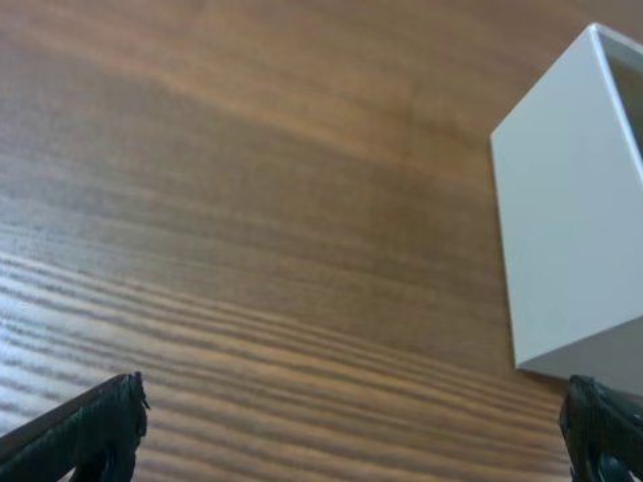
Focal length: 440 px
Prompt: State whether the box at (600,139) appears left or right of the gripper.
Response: The box at (600,139)? right.

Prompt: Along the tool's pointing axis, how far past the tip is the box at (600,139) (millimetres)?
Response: 152 millimetres ahead.

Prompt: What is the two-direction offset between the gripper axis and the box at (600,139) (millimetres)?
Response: The gripper should go 126 millimetres right and 22 millimetres up.

